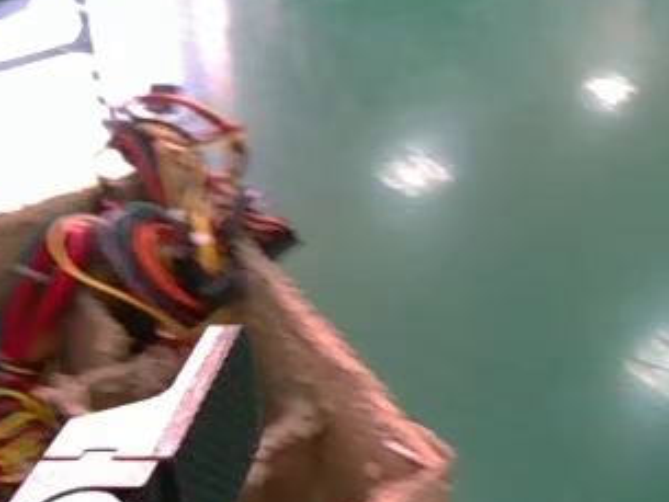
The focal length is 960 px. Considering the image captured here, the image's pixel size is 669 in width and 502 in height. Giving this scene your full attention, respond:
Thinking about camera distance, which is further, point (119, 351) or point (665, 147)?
point (665, 147)

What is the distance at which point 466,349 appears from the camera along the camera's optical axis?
178.0cm

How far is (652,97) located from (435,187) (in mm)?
745

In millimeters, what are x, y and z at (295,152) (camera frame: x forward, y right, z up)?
(2284, -81, 227)

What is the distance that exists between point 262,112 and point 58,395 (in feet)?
6.61

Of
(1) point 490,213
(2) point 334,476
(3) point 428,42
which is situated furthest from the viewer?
(3) point 428,42

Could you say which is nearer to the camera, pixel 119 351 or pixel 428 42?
pixel 119 351

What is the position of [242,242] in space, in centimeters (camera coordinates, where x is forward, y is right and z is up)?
(48.2, -4.3, 0.4)

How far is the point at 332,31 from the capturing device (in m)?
2.74

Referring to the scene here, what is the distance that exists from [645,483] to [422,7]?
5.741ft

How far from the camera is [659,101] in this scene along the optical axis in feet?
8.12

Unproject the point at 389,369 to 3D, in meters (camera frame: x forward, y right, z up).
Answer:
(1.745, 0.104, -0.216)

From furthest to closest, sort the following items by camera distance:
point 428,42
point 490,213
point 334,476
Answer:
point 428,42 > point 490,213 > point 334,476

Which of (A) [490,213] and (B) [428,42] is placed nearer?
(A) [490,213]

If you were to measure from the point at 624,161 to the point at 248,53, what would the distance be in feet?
3.38

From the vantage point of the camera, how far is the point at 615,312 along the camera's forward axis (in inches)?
72.86

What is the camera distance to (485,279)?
1.93 meters

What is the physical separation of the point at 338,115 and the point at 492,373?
917 mm

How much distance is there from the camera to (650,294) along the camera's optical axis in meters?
1.89

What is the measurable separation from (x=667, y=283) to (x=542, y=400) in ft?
1.47

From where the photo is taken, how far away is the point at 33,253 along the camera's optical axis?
1.684 feet

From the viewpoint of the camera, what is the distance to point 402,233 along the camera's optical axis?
80.80 inches

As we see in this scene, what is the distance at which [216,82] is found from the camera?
2524 mm
